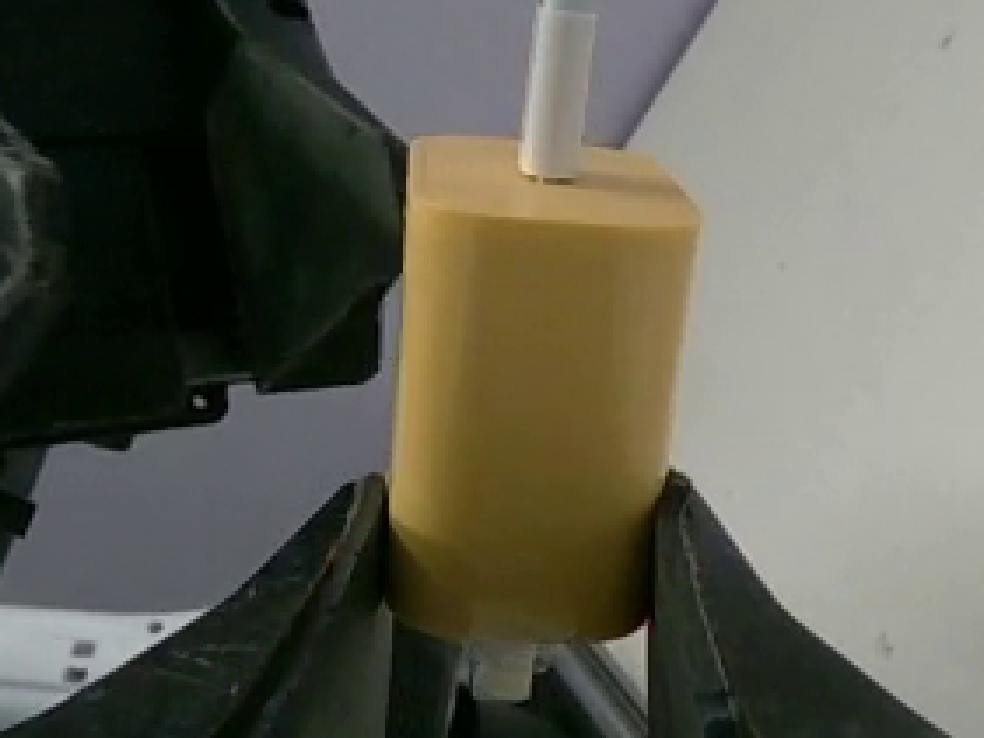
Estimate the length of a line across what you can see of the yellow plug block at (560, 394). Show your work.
True size ≈ 2.6 cm
Edge pixels: (399, 384), (675, 402)
Size in pixels = √((675 - 399)² + (402 - 384)²) = 277 px
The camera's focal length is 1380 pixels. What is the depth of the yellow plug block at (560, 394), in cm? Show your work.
Depth = focal length · true size / size in pixels = 1380 · 2.6 / 277 = 13.0 cm
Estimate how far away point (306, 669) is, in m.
0.10
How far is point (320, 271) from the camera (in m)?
0.21
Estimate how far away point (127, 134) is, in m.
0.24
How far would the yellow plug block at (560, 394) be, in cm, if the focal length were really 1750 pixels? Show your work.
Depth = focal length · true size / size in pixels = 1750 · 2.6 / 277 = 16.4 cm
